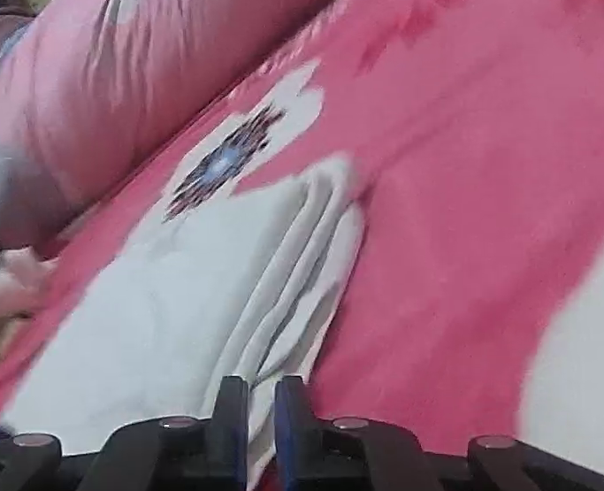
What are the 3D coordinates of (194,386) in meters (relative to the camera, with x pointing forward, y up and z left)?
(0.225, -0.049, 0.037)

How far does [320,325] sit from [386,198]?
0.278 ft

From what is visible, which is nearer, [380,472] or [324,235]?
[380,472]

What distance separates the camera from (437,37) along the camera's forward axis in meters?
0.43

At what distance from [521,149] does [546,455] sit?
0.17 meters

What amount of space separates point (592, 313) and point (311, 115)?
1.233ft

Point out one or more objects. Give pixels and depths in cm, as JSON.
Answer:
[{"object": "white garment", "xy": [205, 300], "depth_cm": 26.5}]

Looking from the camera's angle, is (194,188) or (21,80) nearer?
(194,188)

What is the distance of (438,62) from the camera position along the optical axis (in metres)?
0.39

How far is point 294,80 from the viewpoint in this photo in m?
0.61

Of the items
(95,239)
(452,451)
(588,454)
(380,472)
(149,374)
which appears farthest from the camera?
(95,239)

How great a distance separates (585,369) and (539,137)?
12.2 cm

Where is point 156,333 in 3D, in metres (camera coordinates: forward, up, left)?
(0.274, -0.037, 0.062)

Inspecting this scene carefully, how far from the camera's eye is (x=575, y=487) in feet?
0.25

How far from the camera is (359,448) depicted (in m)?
0.10

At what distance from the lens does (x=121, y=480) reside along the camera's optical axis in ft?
0.26

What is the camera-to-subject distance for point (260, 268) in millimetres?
262

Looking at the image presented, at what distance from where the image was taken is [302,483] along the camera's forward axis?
92 mm
